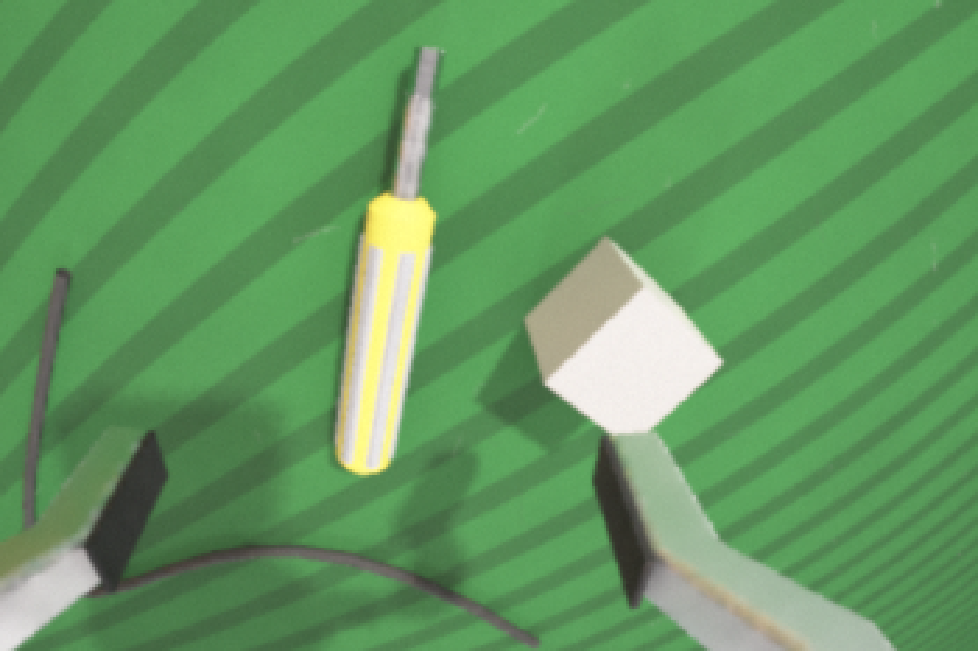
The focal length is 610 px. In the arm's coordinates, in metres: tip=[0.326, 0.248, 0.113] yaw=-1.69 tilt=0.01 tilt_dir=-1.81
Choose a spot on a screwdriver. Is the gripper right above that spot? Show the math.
Screwdriver: pixel (389, 286)
Where the gripper would land: (385, 336)
Gap right in the picture ≈ 0.002 m
Gap up in the picture ≈ 0.012 m
Picture right, in the arm's axes = (cos(yaw), sin(yaw)) = (cos(-1.69), sin(-1.69)) = (-0.119, -0.993)
Picture up, in the arm's axes = (-sin(yaw), cos(yaw)) = (0.993, -0.119)
Move = gap right * picture right + gap up * picture up = 0.002 * (-0.119, -0.993) + 0.012 * (0.993, -0.119) = (0.012, -0.003) m
New position = tip + move = (0.326, 0.248) + (0.012, -0.003) = (0.338, 0.245) m
Length of the move = sqrt(0.012^2 + (-0.003)^2) = 0.012 m
Lined up (within 0.02 m)? 0.012 < 0.02, so yes
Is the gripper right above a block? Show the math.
Block: pixel (618, 345)
Where the gripper would land: (385, 336)
Gap right in the picture ≈ 0.049 m
Gap up in the picture ≈ 0.005 m
Picture right, in the arm's axes = (cos(yaw), sin(yaw)) = (cos(-1.69), sin(-1.69)) = (-0.119, -0.993)
Picture up, in the arm's axes = (-sin(yaw), cos(yaw)) = (0.993, -0.119)
Move = gap right * picture right + gap up * picture up = 0.049 * (-0.119, -0.993) + 0.005 * (0.993, -0.119) = (-0.001, -0.049) m
New position = tip + move = (0.326, 0.248) + (-0.001, -0.049) = (0.325, 0.199) m
Length of the move = sqrt((-0.001)^2 + (-0.049)^2) = 0.049 m
Lined up (within 0.02 m)? 0.049 >= 0.02, so no
